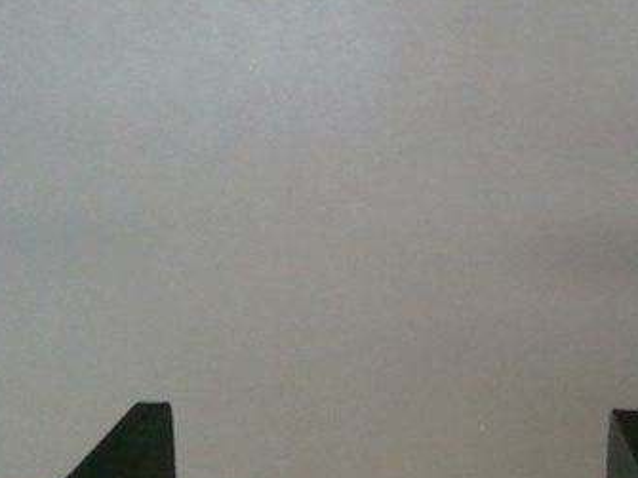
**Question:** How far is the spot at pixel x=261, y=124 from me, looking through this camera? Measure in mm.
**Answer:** I'd estimate 597mm.

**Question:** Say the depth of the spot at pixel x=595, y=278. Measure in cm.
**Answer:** Its depth is about 56.2cm.

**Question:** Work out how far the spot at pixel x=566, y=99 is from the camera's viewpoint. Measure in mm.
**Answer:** Roughly 539mm from the viewpoint.

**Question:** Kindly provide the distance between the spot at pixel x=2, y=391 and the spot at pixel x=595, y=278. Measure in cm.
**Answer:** Best guess: 51.1cm.

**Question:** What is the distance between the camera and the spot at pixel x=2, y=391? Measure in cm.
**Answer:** Depth: 69.5cm.

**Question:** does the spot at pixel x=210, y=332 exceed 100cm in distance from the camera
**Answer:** no

